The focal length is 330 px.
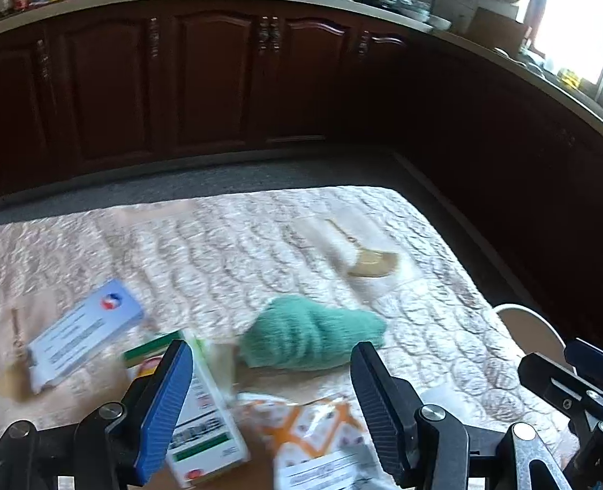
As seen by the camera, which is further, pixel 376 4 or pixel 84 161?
pixel 376 4

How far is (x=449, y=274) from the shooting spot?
14.83 inches

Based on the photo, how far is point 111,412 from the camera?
0.07 m

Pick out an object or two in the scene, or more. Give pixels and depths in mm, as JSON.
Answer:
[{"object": "blue-and-white box", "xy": [82, 334], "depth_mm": 220}, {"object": "pink quilted table", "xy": [195, 251], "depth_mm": 333}, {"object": "orange-and-white plastic wrapper", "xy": [329, 466], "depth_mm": 177}, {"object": "green-and-white carton", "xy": [205, 428], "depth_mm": 181}]

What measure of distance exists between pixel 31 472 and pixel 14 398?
238mm

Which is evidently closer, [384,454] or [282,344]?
[384,454]

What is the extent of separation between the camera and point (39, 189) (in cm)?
102.4

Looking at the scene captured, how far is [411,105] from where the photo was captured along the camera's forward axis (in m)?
1.56

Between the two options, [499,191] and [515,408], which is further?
[499,191]

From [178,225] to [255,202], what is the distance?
10.3 cm

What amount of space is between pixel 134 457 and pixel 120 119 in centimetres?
128.5

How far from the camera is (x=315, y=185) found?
1443 millimetres

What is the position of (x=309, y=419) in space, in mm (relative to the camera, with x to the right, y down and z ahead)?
(7, 112, 193)

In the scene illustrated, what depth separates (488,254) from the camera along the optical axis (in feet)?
4.34

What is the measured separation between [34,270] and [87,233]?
0.08 m

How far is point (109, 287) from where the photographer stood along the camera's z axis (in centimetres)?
25.8

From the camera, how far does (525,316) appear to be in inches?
19.34

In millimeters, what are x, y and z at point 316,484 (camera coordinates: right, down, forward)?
(13, 146, 165)
